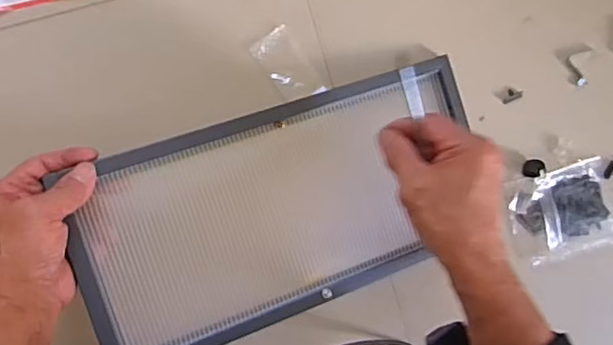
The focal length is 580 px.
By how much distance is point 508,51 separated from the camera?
57.3 centimetres

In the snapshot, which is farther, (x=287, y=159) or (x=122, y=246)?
(x=287, y=159)

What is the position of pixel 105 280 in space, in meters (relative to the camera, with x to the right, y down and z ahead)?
(-0.155, 0.083, 0.440)

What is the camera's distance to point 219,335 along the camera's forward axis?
0.471 m

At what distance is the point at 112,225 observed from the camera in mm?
446

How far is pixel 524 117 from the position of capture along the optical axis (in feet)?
1.886

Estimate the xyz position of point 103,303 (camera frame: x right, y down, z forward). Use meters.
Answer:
(-0.156, 0.101, 0.438)

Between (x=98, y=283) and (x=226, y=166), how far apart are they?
138 millimetres

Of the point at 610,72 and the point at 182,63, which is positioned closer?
the point at 182,63

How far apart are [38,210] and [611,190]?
521 mm

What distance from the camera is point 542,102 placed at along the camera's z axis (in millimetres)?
576

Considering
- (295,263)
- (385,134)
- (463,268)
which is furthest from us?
(295,263)

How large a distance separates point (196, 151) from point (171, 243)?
7.8 centimetres

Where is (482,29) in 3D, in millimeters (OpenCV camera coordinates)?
(164, -133, 564)

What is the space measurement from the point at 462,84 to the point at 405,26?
76 millimetres

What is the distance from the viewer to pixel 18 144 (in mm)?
499

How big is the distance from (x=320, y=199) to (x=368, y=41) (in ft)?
0.512

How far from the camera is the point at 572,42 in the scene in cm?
58.4

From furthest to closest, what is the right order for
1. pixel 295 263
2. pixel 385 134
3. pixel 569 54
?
pixel 569 54
pixel 295 263
pixel 385 134

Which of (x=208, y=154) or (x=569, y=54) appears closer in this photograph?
(x=208, y=154)

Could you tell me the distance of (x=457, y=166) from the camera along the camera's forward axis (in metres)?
0.405

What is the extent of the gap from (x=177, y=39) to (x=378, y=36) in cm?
18.3

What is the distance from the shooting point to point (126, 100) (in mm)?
521
